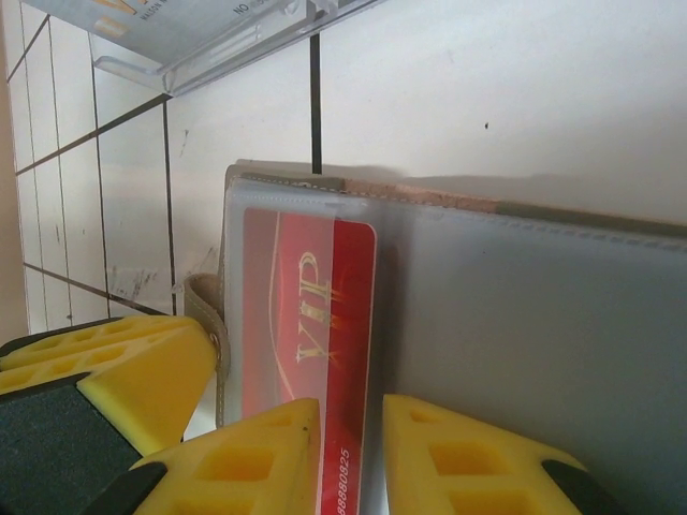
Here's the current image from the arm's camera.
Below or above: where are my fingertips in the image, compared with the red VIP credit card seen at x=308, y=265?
below
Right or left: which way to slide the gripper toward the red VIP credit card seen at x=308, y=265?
left
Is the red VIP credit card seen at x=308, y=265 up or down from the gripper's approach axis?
up
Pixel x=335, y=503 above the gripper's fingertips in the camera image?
no
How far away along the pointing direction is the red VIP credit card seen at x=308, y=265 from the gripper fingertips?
1.1 inches
